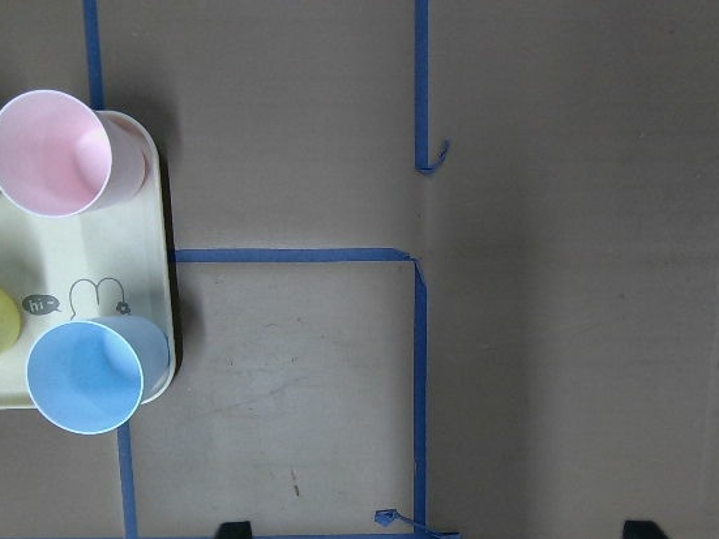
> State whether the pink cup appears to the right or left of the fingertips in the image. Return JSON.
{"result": "left"}
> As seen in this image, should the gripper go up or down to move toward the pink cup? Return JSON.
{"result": "up"}
